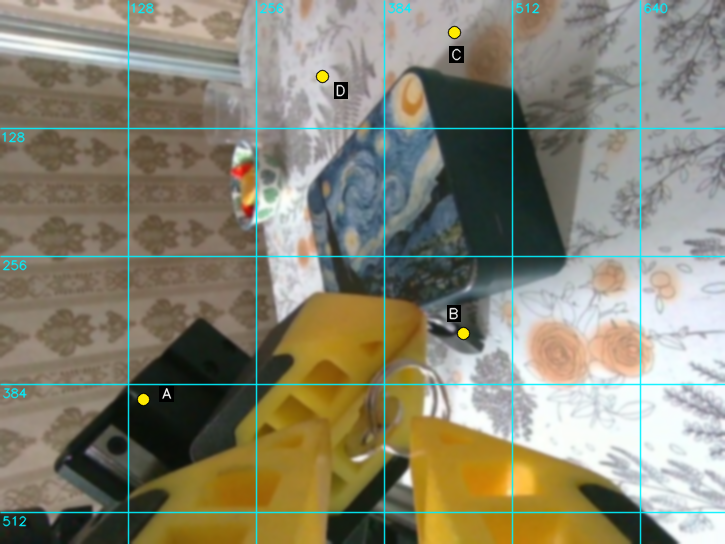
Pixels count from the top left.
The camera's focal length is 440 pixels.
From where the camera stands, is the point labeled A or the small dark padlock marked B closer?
The point labeled A.
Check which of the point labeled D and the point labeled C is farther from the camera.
The point labeled D.
